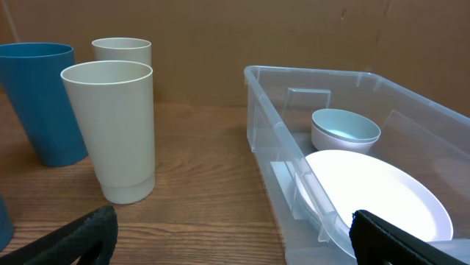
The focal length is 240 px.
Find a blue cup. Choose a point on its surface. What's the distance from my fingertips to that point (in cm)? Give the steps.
Where the fingertips would meet: at (233, 217), depth ≈ 9.5 cm
Blue cup: at (33, 62), depth ≈ 27.8 cm
Ahead = object depth - fingertip depth = 27.8 - 9.5 = 18.3 cm
Right of the fingertips ≈ -23.8 cm
Down from the fingertips ≈ -11.7 cm
Total distance = √(ahead² + right² + down²) = √(18.3² + (-23.8)² + (-11.7)²) = 32.2 cm
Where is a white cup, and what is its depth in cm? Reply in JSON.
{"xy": [108, 85], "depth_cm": 22.2}
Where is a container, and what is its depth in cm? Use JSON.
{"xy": [421, 144], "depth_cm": 37.5}
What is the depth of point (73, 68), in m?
0.256
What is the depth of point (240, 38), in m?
0.538
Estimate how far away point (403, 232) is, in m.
0.072
